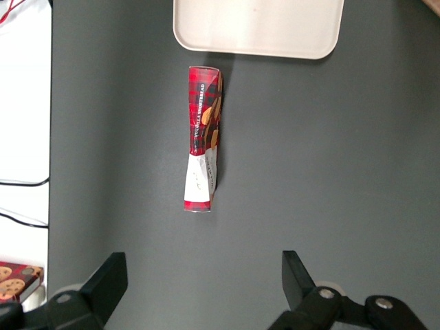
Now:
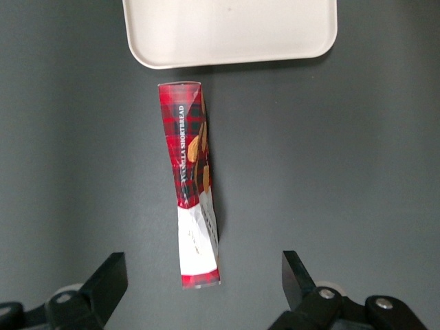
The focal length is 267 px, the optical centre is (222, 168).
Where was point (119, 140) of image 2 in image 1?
[155, 100]
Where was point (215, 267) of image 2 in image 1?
[208, 200]
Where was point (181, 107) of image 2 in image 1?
[202, 85]
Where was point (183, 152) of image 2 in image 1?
[198, 116]
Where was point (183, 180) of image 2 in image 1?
[196, 136]
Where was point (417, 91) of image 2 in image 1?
[396, 100]
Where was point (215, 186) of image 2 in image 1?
[220, 147]
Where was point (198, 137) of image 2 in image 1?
[211, 107]
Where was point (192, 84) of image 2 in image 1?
[212, 70]
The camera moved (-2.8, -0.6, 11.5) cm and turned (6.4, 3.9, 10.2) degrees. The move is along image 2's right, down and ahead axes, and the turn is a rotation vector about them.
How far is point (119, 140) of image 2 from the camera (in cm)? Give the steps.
In image 1: (155, 100)
Lens distortion: small
With the camera's turn undone = (155, 100) rotated by (-6.4, -3.9, -10.2) degrees = (128, 144)
Parallax in x = 128 - 119 = 9 px, too small to triangulate
Depth by eye ≈ 35.0 cm
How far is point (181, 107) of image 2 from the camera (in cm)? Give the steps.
In image 1: (202, 85)
Lens distortion: small
With the camera's turn undone = (202, 85) rotated by (-6.4, -3.9, -10.2) degrees = (173, 122)
Parallax in y = 122 - 107 = 15 px
Pixels from centre = 122 - 168 = -46 px
Depth = (focal length · move down - pixels from centre · move ahead) / parallax = (267 · (-0.6) - (-46) · 11.5) / 15 = (-160.2 - (-529)) / 15 = 368.8 / 15 = 24.6 cm
